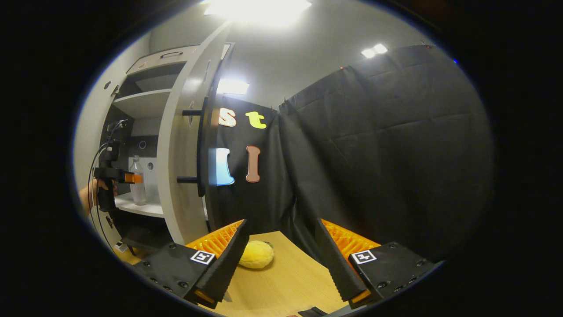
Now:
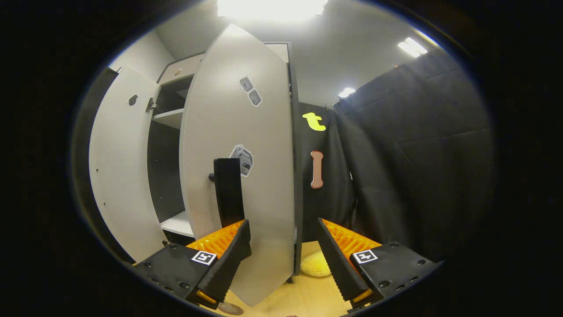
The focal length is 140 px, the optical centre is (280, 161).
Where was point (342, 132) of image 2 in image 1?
[282, 130]
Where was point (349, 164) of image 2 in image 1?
[286, 160]
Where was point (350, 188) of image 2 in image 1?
[288, 183]
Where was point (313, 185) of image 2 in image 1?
[248, 178]
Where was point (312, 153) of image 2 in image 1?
[247, 147]
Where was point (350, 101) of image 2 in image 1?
[293, 102]
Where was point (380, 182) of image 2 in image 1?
[316, 176]
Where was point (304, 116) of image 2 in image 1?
[247, 114]
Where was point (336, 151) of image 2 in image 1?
[275, 148]
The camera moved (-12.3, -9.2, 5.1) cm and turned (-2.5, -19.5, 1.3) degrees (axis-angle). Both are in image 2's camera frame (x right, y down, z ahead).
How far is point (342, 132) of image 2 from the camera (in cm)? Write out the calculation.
In image 1: (282, 130)
Lens distortion: too large to triangulate
Depth by eye ≈ 121.7 cm
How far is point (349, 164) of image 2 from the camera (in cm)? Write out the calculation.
In image 1: (286, 160)
Lens distortion: too large to triangulate
Depth by eye ≈ 110.1 cm
